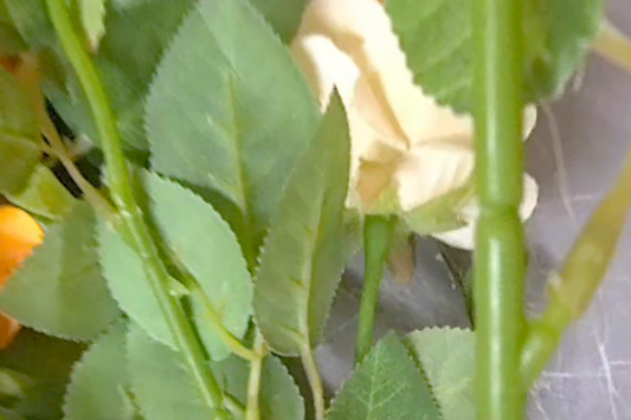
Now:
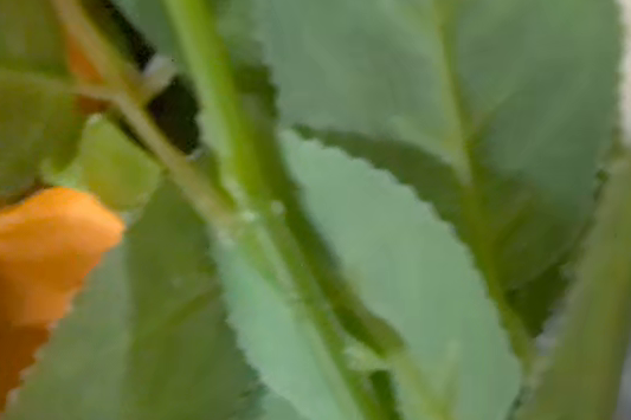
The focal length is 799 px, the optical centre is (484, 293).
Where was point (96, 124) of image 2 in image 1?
[42, 171]
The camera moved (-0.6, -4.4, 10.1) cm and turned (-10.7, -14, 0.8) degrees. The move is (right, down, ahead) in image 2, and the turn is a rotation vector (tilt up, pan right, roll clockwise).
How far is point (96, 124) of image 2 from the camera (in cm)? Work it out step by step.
Same point in image 1: (42, 171)
Lens distortion: small, but non-square pixels can throw off triangulation
Depth: about 9.6 cm
